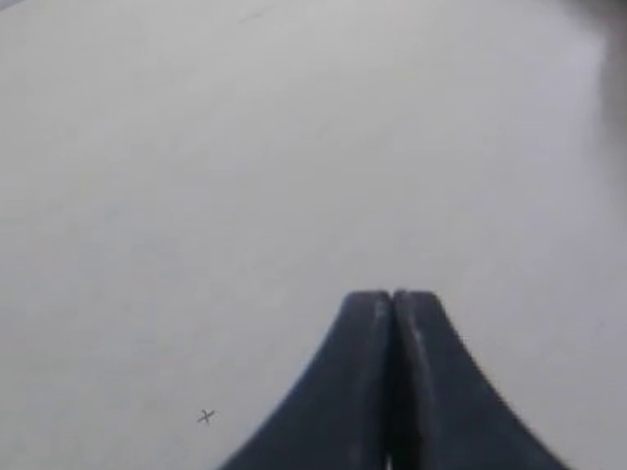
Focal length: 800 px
How far back from the lens is the spot at (387,344) in millimetres? Leave out the unit.
100
From the camera's point of view, which is nearer: the spot at (146,30) or the spot at (252,272)?
spot at (252,272)
Please give distance of the spot at (306,146) from the spot at (491,25). I need it in millimetres. Leave out the unit.
216
Range to the spot at (74,151) in millimetres? Leave out the unit.
573
If you measured straight from the spot at (146,30) to the spot at (387,344) with a ruler, what would you get in millimetres? Leave out the unit.
599
